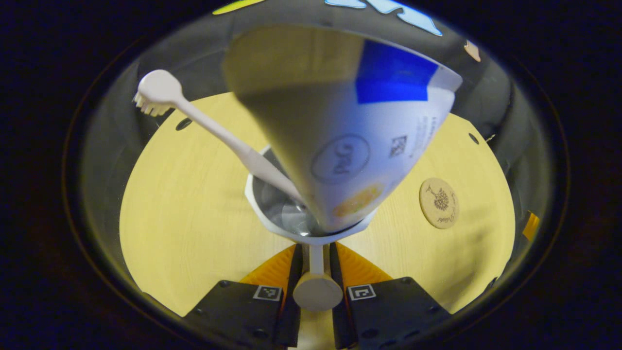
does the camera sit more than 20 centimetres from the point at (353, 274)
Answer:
nope
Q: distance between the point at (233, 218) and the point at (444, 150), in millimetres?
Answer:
Roughly 446 millimetres.
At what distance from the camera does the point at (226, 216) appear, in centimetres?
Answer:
18.7 centimetres.
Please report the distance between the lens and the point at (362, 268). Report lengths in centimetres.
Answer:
The camera is 8.8 centimetres from the point at (362, 268).
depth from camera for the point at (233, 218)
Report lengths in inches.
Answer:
Close to 7.4 inches.
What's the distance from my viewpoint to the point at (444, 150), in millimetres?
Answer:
Approximately 264 millimetres.
